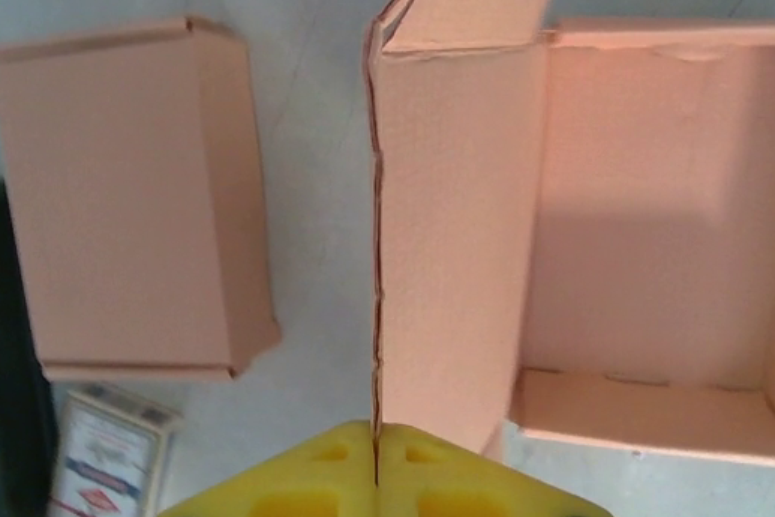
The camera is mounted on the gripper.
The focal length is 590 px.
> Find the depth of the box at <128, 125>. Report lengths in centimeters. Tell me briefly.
Measured from the camera, the box at <128, 125> is 24.5 centimeters away.
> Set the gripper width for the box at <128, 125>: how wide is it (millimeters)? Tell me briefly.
From the image, the width of the box at <128, 125> is estimated at 113 millimeters.
